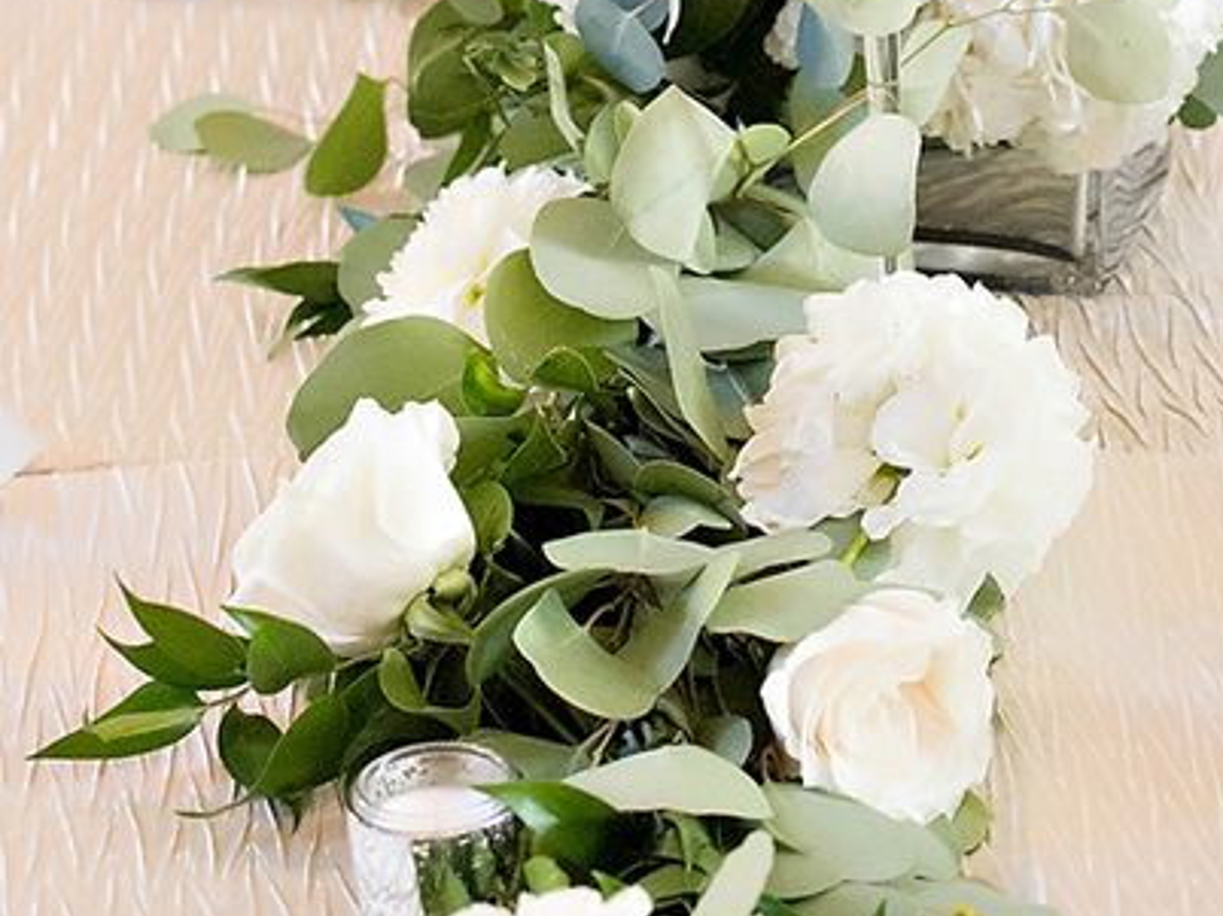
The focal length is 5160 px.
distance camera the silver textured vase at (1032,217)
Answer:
172.9 centimeters
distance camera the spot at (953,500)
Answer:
145.1 centimeters
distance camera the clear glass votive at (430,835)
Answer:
134.0 centimeters
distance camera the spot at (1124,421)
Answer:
167.1 centimeters
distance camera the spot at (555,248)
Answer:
150.2 centimeters
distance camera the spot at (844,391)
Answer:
145.9 centimeters
